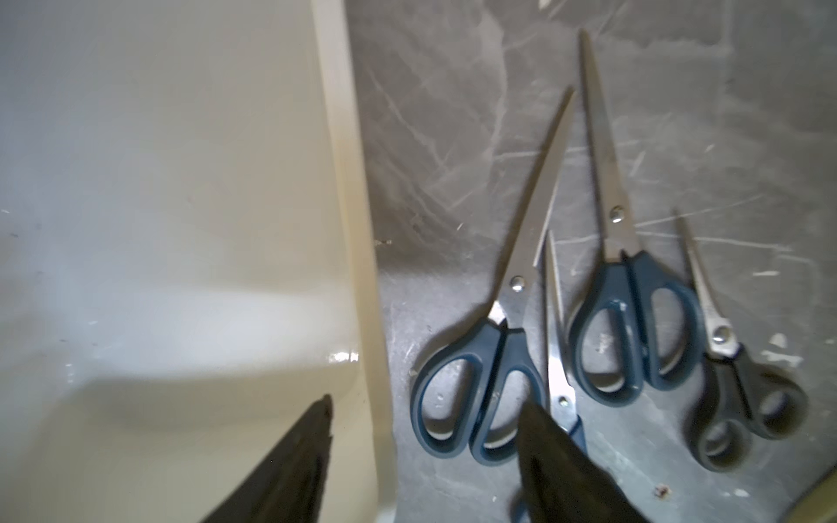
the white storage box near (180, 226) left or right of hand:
Left
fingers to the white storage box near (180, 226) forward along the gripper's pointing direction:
5.6 centimetres
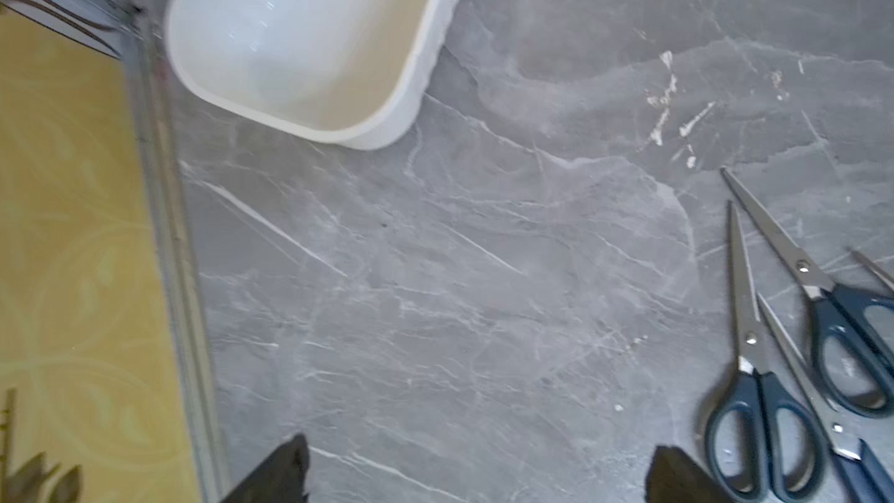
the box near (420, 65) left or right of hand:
Left
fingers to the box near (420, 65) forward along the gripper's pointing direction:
20.6 centimetres
